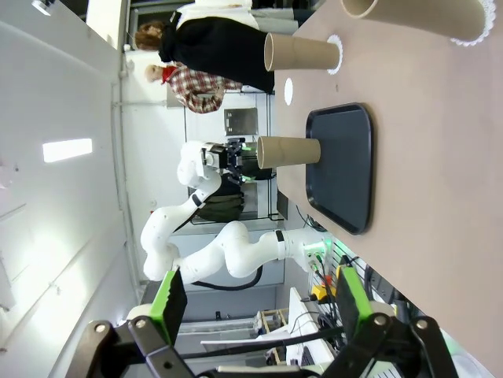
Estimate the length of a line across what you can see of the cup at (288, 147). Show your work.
Actual size ~ 6.9 cm
Opposite edges: (288, 137), (288, 164)
Apparent size = 164 - 137 = 27 px
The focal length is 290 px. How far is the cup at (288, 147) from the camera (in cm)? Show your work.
Depth = focal length * actual size / apparent size = 290 * 6.9 / 27 = 74.1 cm
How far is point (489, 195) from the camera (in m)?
0.25
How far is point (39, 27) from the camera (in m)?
1.82
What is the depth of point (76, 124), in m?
2.79
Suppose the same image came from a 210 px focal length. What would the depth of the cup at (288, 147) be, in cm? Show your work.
Depth = focal length * actual size / apparent size = 210 * 6.9 / 27 = 53.7 cm
